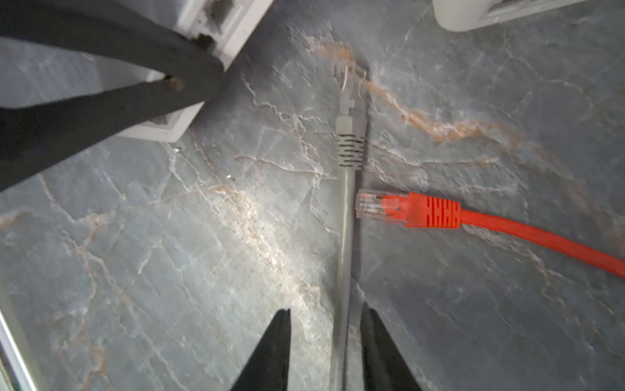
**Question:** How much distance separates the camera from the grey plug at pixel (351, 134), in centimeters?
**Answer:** 11.3 cm.

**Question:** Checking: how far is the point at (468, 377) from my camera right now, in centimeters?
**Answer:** 11.3 cm.

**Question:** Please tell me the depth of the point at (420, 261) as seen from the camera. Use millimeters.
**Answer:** 115 mm.

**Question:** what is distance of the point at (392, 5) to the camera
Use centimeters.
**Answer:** 11.2 cm.

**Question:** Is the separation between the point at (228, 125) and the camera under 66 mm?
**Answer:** No.

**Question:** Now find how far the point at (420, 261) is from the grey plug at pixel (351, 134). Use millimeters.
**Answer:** 62 mm.

